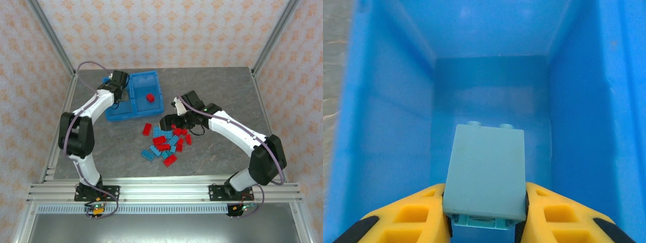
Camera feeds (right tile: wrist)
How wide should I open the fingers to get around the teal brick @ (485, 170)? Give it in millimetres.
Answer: 31 mm
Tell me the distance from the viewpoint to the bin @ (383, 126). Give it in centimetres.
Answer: 13.9 cm
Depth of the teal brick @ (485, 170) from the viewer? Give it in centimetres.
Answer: 8.1 cm
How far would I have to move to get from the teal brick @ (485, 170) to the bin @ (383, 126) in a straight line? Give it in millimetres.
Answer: 93 mm
